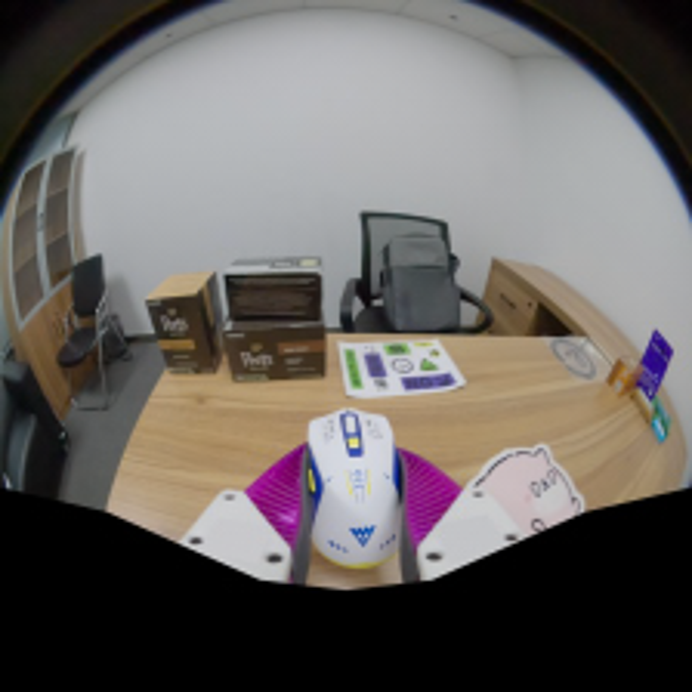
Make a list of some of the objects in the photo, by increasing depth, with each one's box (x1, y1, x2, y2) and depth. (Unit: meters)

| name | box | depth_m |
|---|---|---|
| pink pig mouse pad | [466, 445, 584, 538] | 0.249 |
| brown cardboard box | [145, 272, 222, 374] | 0.342 |
| brown cardboard box | [222, 321, 327, 383] | 0.373 |
| sticker sheet | [337, 340, 466, 399] | 0.459 |
| wooden cabinet | [485, 260, 596, 337] | 1.002 |
| gray backpack | [383, 235, 460, 334] | 1.055 |
| black chair | [340, 210, 494, 334] | 1.124 |

